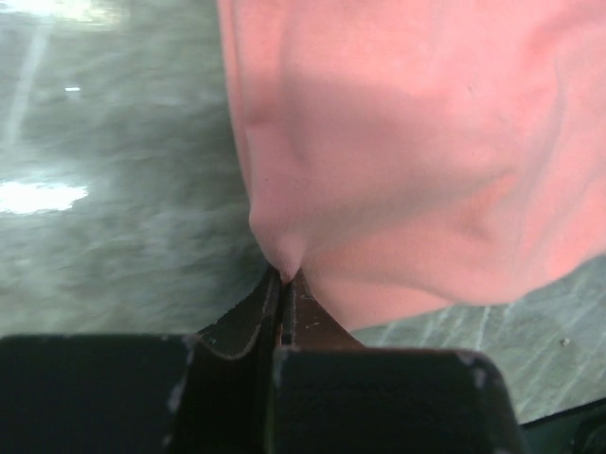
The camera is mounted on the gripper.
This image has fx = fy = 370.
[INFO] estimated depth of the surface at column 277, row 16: 11.6 centimeters
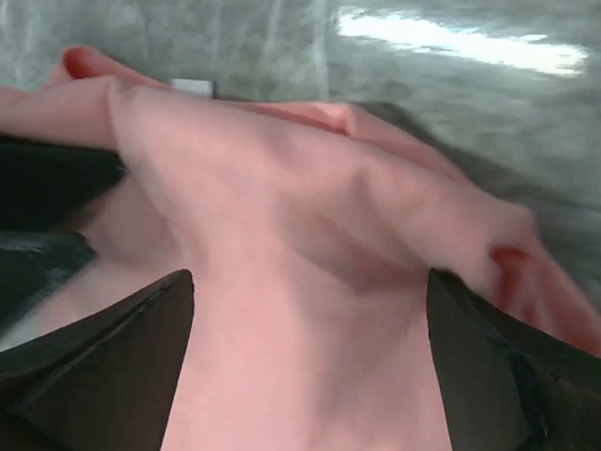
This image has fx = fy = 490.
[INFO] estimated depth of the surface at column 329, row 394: 16.4 centimeters
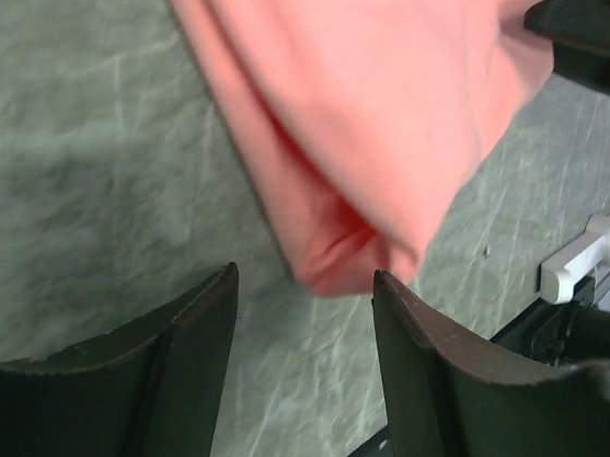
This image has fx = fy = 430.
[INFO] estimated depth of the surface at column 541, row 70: 26.8 centimeters
